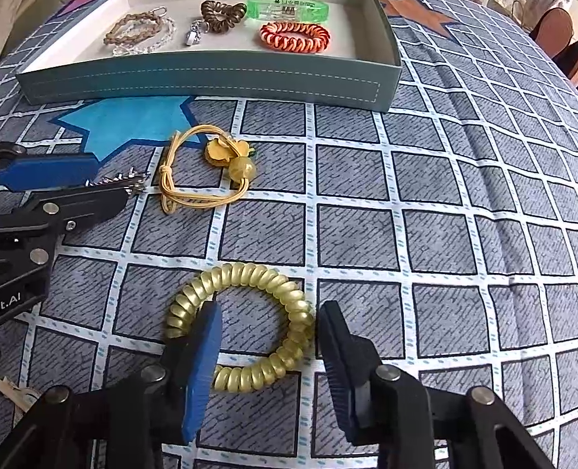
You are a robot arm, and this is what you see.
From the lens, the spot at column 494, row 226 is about 15.8 cm away.
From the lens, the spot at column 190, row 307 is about 12.5 cm away.
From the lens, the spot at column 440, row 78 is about 22.8 cm away.
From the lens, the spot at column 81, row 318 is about 12.1 cm away.
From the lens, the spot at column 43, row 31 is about 29.9 cm away.
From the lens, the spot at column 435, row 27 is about 29.5 cm away.
